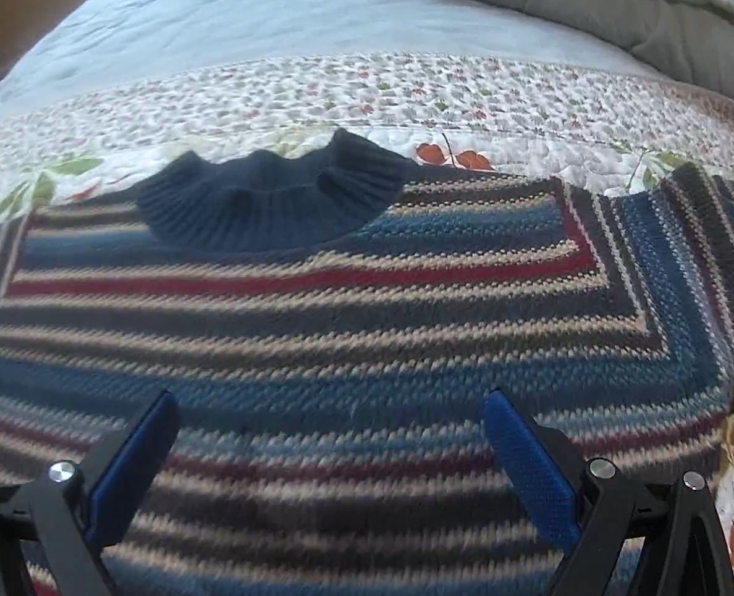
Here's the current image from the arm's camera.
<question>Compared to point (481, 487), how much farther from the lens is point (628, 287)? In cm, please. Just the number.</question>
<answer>5.1</answer>
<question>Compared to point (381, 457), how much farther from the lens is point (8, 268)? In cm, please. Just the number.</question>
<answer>4.2</answer>
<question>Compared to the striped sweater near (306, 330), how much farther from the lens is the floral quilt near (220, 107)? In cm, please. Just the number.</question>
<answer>12.9</answer>
